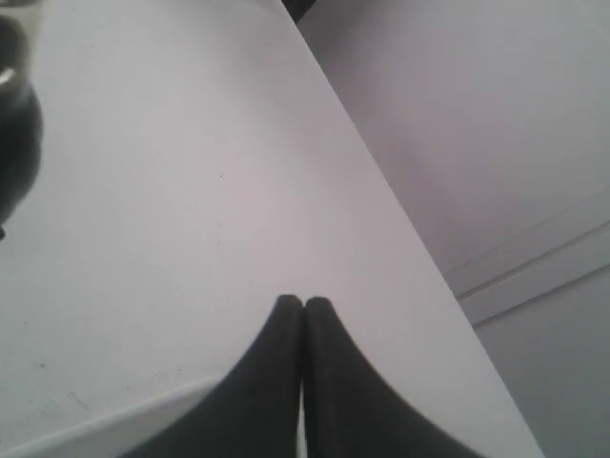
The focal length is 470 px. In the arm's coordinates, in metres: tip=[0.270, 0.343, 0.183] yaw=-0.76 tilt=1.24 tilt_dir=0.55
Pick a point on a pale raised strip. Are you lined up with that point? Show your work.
Pale raised strip: pixel (107, 420)
Where the gripper would land, going straight down: below the picture
Offset right in the picture: about 0.014 m
Offset up in the picture: about 0.040 m
Picture right, in the arm's axes = (cos(yaw), sin(yaw)) = (cos(-0.76), sin(-0.76)) = (0.725, -0.689)
Picture up, in the arm's axes = (-sin(yaw), cos(yaw)) = (0.689, 0.725)
Move = offset right * picture right + offset up * picture up = 0.014 * (0.725, -0.689) + 0.040 * (0.689, 0.725) = (0.038, 0.019) m
Goal = tip + move = (0.270, 0.343) + (0.038, 0.019) = (0.308, 0.362) m
Distance to move = sqrt(0.038^2 + 0.019^2) = 0.042 m
Lined up (within 0.02 m)? 0.042 >= 0.02, so no
